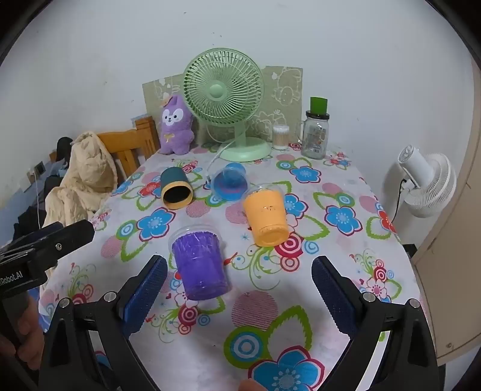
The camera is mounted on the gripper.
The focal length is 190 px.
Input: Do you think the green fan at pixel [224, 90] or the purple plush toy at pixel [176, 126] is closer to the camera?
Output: That would be the green fan.
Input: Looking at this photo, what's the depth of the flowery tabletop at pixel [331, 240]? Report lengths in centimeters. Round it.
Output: It's about 28 cm away.
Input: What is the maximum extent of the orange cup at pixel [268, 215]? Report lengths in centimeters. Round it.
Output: I'd guess 10 cm.
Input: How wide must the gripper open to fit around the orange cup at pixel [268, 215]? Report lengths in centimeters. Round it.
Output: That'd be about 6 cm.
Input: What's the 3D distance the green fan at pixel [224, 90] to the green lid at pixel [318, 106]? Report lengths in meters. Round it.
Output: Estimated: 0.26 m.
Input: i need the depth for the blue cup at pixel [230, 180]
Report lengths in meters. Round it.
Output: About 0.39 m from the camera.
